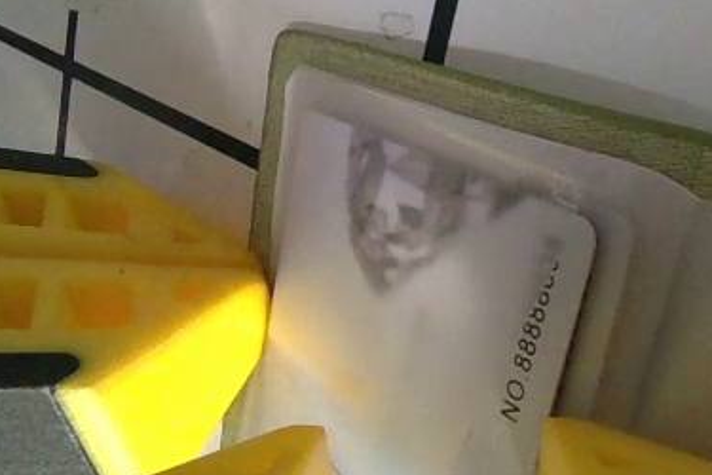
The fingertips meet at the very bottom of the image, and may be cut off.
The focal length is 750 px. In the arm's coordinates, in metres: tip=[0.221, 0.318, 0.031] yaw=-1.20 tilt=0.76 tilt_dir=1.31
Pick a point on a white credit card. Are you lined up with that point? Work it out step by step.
White credit card: pixel (414, 312)
Going straight down, the gripper lands at: (474, 436)
Offset right in the picture ≈ -0.010 m
Offset up in the picture ≈ 0.016 m
Picture right, in the arm's axes = (cos(yaw), sin(yaw)) = (cos(-1.20), sin(-1.20)) = (0.362, -0.932)
Picture up, in the arm's axes = (-sin(yaw), cos(yaw)) = (0.932, 0.362)
Move = offset right × picture right + offset up × picture up = -0.010 × (0.362, -0.932) + 0.016 × (0.932, 0.362) = (0.011, 0.015) m
Target = tip + move = (0.221, 0.318) + (0.011, 0.015) = (0.232, 0.333) m
Length of the move = √(0.011² + 0.015²) = 0.019 m
Lined up (within 0.02 m)? 0.019 < 0.02, so yes
